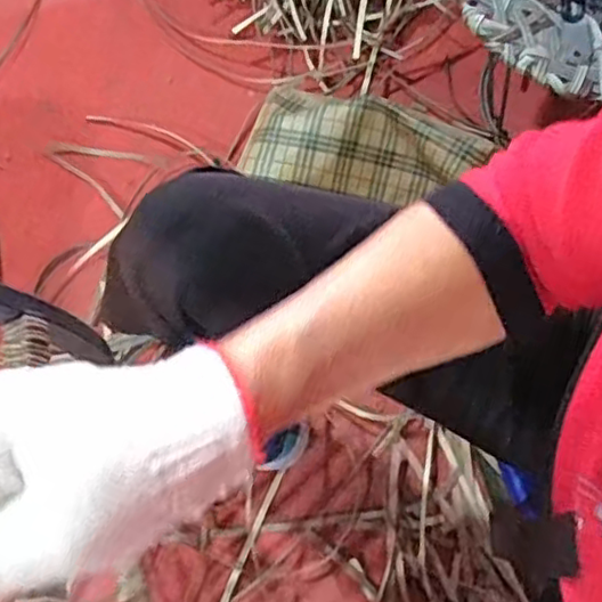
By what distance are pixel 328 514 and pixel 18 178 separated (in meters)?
0.618

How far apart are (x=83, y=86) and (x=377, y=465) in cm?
67.5

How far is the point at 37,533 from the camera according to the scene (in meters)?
0.234

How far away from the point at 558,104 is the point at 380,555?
53.0 centimetres

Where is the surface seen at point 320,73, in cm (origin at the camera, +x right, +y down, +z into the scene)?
(2.9, -33.0, 98.6)

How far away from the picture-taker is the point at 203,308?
0.473m

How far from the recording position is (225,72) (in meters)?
1.020

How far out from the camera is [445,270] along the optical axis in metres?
0.314

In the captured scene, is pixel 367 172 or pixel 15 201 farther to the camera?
pixel 15 201

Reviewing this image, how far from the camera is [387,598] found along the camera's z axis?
84.3cm

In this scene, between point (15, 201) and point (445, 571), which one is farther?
point (15, 201)

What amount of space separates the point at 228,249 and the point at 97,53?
28.70 inches

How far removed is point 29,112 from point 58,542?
0.937m

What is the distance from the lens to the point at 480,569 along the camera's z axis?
0.835 meters

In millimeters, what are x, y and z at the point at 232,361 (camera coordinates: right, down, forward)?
(-25, 21, 277)

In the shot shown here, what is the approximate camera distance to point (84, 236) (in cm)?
99.0

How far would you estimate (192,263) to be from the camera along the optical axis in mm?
467

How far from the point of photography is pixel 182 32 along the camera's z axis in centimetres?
103.0

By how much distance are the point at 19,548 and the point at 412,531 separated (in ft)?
2.205

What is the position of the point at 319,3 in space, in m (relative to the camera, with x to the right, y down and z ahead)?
(0.027, -0.428, 0.966)
